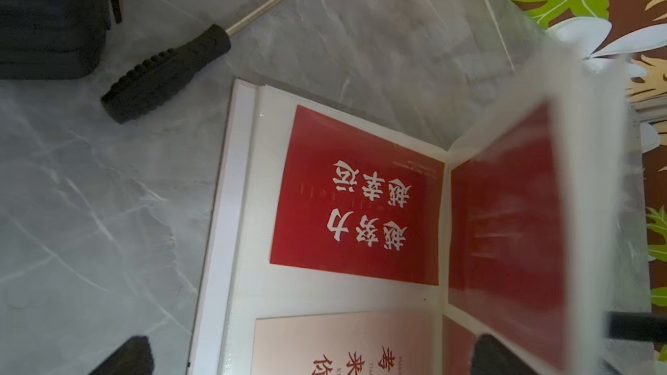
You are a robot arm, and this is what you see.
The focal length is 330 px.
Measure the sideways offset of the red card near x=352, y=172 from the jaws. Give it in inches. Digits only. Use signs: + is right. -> +1.2
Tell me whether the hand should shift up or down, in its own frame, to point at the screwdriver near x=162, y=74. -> up
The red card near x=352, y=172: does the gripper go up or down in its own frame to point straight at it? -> down
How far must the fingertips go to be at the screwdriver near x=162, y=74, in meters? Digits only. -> 0.140
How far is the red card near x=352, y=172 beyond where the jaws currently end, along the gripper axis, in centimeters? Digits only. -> 14.9
